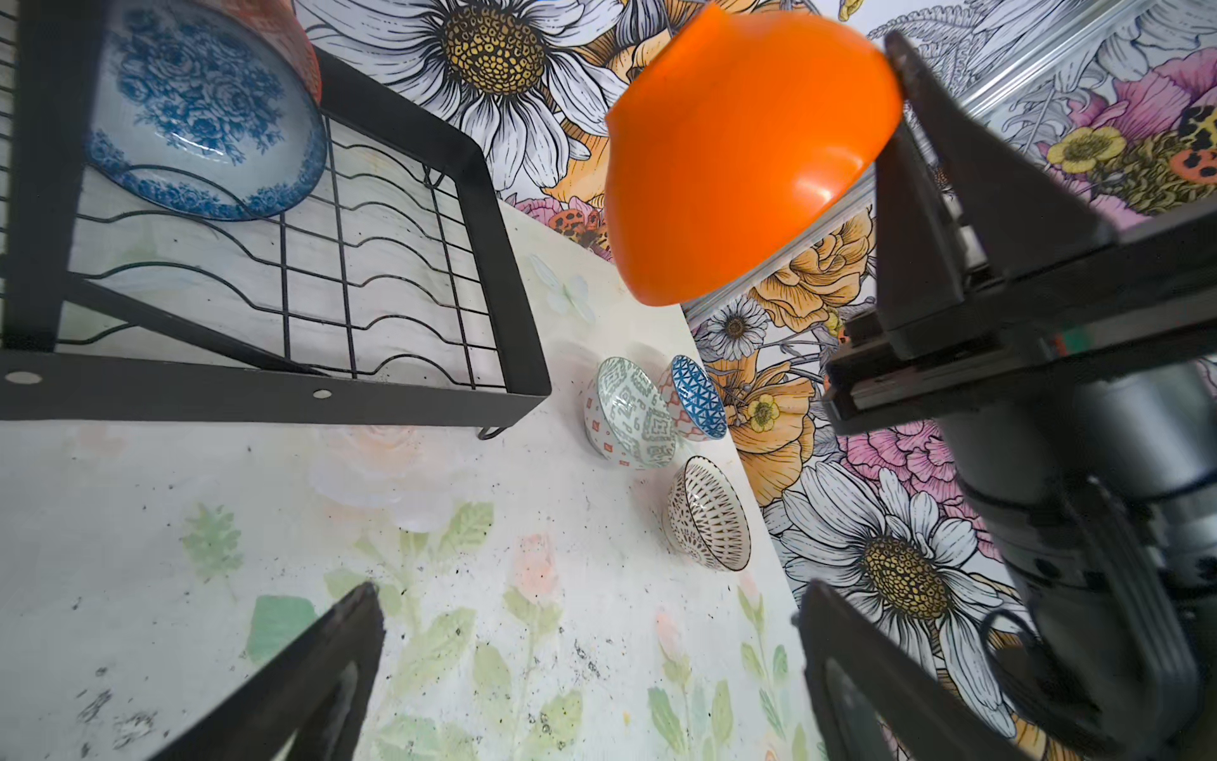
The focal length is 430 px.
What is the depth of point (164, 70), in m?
0.25
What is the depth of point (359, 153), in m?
0.38
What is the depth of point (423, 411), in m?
0.27
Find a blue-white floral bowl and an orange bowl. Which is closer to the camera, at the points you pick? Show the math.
Blue-white floral bowl: pixel (209, 130), depth ≈ 27.6 cm
Orange bowl: pixel (750, 125), depth ≈ 12.0 cm
Depths: 12.0 < 27.6
Answer: orange bowl
